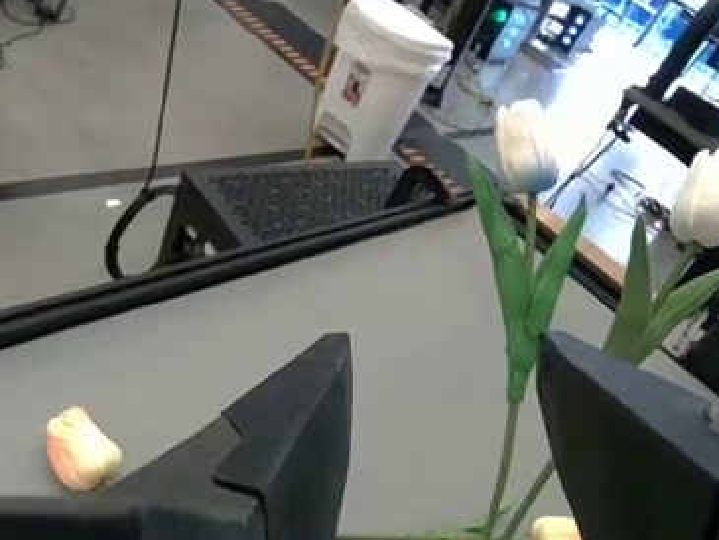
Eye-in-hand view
Which lies at the greater depth: the spot at [459, 38] or the spot at [199, 479]?
Answer:
The spot at [459, 38] is the more distant one.
does the spot at [371, 176] sit further than 2 m away from the lens
True or false?
Answer:
false
Using depth, how far is the spot at [199, 479] from the spot at [517, 50]? (Unit: m)
Answer:
Estimated: 5.01 m.
Estimate depth: the spot at [331, 113]. (Unit: m)
Answer:
Looks like 2.63 m.
i need the depth for the spot at [119, 318]
(Unit: m)
Answer:
Somewhere near 0.48 m.
how far away is the spot at [215, 69] from the camera in this shot
(Unit: m)
Answer:
About 2.80 m.
How far is the spot at [517, 50] from where the picture was taken? (Unit: m)
Answer:
Roughly 4.64 m from the viewpoint.
How far is the spot at [215, 69] to the spot at [371, 176]? (Unit: m)
Answer:
1.65 m
